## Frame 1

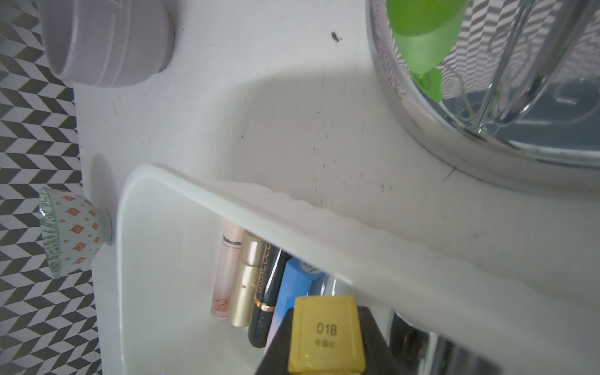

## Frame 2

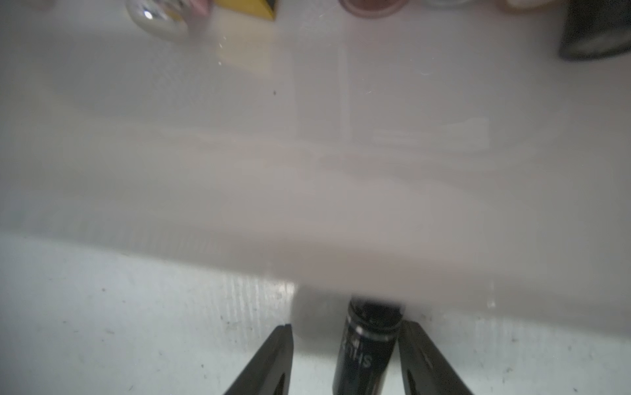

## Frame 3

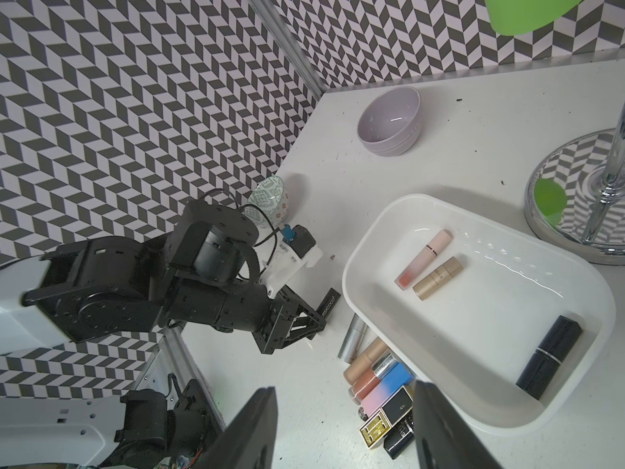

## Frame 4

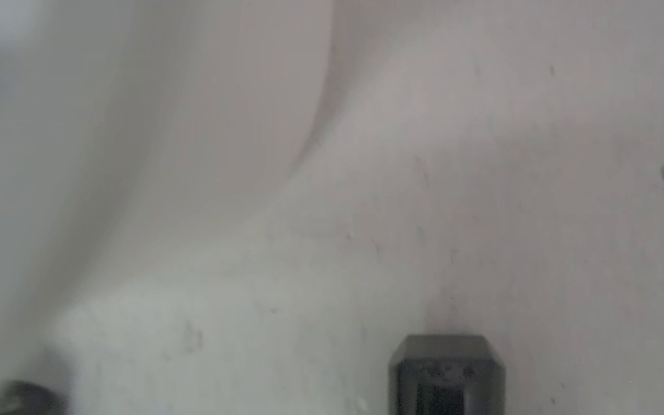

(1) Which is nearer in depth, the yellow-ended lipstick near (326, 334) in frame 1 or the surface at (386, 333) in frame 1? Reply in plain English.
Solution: Pretty sure it's the yellow-ended lipstick near (326, 334) in frame 1.
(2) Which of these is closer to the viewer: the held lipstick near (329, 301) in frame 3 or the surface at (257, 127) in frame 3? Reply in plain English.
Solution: It looks like the held lipstick near (329, 301) in frame 3 is nearer.
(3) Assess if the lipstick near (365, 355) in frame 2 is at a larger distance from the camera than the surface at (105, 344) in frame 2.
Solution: nope
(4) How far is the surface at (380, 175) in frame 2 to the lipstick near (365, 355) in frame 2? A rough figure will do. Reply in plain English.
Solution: Roughly 7 centimetres.
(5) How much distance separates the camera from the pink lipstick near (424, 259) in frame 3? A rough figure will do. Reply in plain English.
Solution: Approximately 34 centimetres.
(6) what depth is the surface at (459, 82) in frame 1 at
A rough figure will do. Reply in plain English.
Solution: I'd estimate 7 centimetres.
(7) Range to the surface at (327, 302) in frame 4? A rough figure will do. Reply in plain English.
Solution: Around 9 centimetres.
